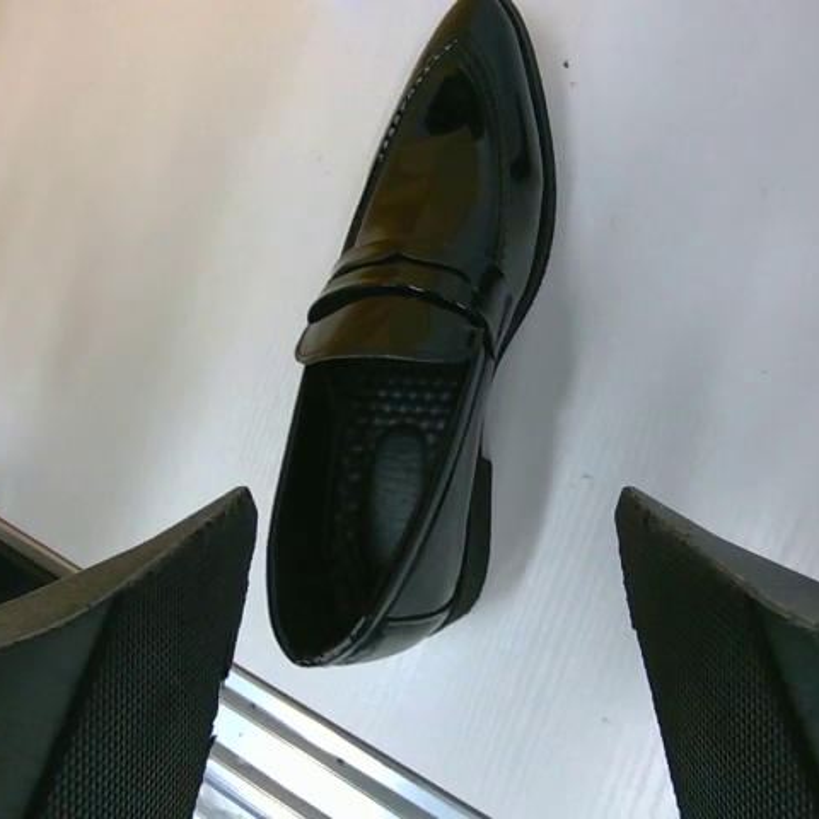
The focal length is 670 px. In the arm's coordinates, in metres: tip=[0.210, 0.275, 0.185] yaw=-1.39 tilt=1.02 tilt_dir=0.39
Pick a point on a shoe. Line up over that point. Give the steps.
Shoe: pixel (410, 376)
Spot straight below the gripper: (555, 496)
Error right in the image ~ -0.050 m
Error up in the image ~ 0.050 m
Image right, in the arm's axes = (cos(yaw), sin(yaw)) = (cos(-1.39), sin(-1.39)) = (0.180, -0.984)
Image up, in the arm's axes = (-sin(yaw), cos(yaw)) = (0.984, 0.180)
Move = error right * image right + error up * image up = -0.050 * (0.180, -0.984) + 0.050 * (0.984, 0.180) = (0.040, 0.058) m
New position = tip + move = (0.210, 0.275) + (0.040, 0.058) = (0.250, 0.333) m
Distance to move = sqrt(0.040**2 + 0.058**2) = 0.070 m
Lined up to begin with (within 0.02 m)? 0.070 >= 0.02, so no
